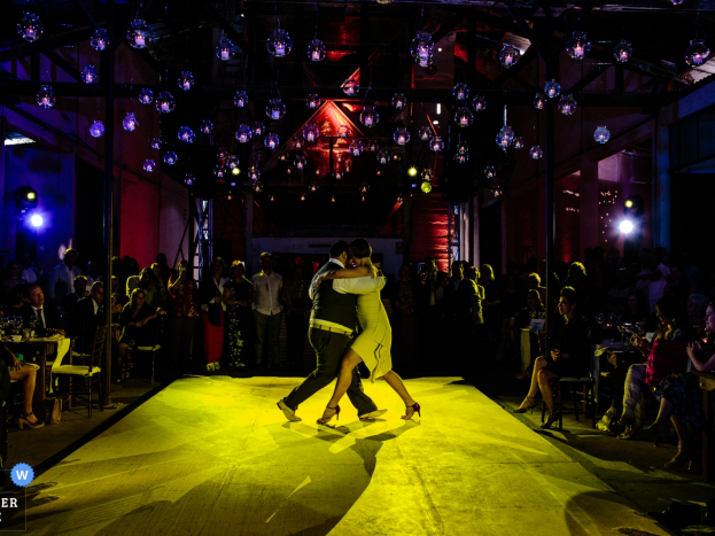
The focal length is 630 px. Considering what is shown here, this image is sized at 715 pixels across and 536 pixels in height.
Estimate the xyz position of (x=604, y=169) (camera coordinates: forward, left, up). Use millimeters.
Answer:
(15775, -6180, 2473)

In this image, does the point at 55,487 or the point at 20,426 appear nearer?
the point at 55,487

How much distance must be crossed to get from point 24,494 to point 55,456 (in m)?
0.95

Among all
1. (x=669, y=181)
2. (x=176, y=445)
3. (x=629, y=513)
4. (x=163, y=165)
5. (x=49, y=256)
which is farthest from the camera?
(x=163, y=165)

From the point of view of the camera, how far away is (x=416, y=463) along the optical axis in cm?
456

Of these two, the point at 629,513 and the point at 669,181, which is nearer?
the point at 629,513

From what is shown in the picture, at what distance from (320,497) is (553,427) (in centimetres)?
299

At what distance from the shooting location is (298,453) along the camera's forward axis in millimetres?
4746

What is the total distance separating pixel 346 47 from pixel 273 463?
16634mm

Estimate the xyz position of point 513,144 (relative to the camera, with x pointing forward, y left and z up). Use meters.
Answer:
(8.49, -2.11, 1.67)

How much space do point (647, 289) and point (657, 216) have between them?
9.44ft

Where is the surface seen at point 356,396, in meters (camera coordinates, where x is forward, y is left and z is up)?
(5.95, 0.01, -1.22)

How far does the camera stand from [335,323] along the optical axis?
5.55m

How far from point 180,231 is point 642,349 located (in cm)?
1813

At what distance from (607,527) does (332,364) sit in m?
2.71

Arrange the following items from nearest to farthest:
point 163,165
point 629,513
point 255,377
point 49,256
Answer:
1. point 629,513
2. point 255,377
3. point 49,256
4. point 163,165

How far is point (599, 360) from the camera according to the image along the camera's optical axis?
6.31m

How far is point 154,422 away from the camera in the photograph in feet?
18.9

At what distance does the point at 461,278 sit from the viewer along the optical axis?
9.99 metres

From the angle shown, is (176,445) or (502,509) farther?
(176,445)

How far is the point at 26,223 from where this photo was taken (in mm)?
12651

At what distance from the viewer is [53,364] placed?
6402mm

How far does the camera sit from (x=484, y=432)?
5.52 metres
